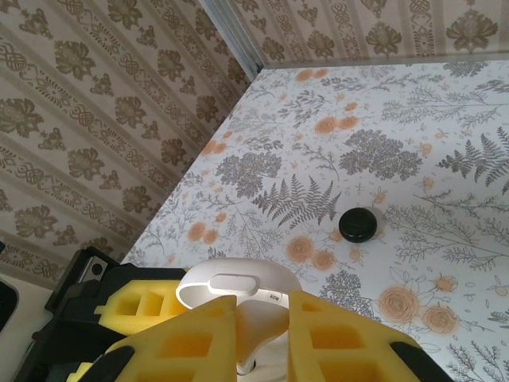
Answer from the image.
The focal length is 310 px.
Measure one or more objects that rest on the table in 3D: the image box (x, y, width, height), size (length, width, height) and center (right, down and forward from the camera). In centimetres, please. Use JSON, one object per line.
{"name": "dark green round object", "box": [339, 208, 38, 36], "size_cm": [4.6, 4.4, 2.0], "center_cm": [13.8, 4.8, 40.9]}

